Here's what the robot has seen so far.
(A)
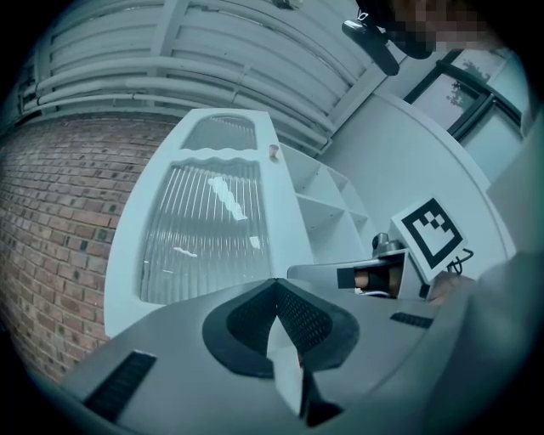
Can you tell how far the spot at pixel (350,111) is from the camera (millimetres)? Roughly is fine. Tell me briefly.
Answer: 1042 millimetres from the camera.
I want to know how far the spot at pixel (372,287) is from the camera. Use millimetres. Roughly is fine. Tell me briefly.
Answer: Roughly 91 millimetres.
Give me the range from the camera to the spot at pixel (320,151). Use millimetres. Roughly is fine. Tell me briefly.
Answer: 1298 millimetres, roughly.
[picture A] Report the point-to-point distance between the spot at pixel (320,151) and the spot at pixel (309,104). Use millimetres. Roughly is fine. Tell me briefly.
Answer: Straight line: 583 millimetres.
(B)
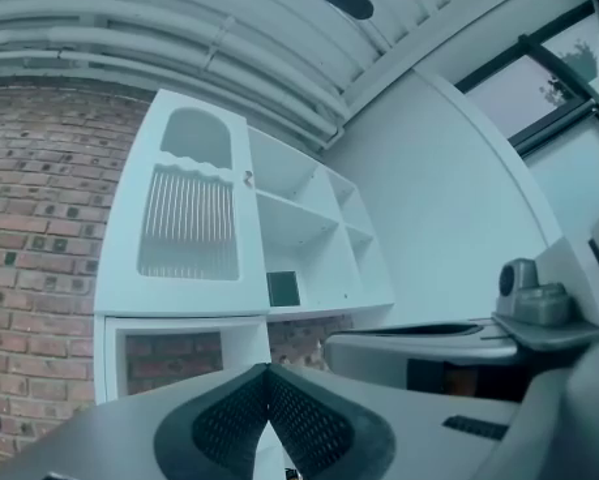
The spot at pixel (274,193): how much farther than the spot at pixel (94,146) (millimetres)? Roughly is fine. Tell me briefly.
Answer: 495 millimetres.
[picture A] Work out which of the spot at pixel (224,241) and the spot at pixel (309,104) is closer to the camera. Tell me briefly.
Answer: The spot at pixel (224,241) sits closer.
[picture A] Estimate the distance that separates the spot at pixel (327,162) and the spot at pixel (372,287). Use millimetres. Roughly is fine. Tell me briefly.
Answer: Approximately 1576 millimetres.
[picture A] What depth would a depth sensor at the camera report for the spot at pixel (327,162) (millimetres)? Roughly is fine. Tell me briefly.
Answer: Approximately 1391 millimetres.
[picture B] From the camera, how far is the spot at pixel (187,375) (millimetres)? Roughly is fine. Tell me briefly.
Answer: Estimated at 418 millimetres.
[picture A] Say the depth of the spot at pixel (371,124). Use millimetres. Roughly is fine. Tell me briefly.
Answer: The depth is 922 millimetres.
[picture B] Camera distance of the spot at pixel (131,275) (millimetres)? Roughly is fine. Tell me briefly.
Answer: Roughly 222 millimetres.
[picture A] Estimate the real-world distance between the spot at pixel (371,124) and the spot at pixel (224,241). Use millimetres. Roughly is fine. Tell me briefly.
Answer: About 1585 millimetres apart.
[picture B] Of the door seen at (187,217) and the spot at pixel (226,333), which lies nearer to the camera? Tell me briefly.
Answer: The door seen at (187,217), it seems.
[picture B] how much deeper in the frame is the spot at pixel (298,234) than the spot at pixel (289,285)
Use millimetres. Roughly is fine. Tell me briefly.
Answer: About 226 millimetres further away.
